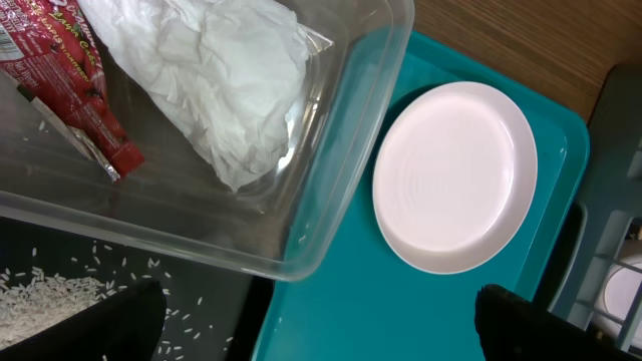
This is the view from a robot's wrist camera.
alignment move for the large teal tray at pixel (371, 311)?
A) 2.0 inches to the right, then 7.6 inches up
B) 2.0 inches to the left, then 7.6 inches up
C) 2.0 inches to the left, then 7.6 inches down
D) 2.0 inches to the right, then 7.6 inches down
D) 2.0 inches to the right, then 7.6 inches down
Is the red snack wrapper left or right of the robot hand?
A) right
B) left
B) left
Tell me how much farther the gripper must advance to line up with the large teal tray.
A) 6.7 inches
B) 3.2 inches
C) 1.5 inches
A) 6.7 inches
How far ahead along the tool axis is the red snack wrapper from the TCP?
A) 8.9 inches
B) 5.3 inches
B) 5.3 inches
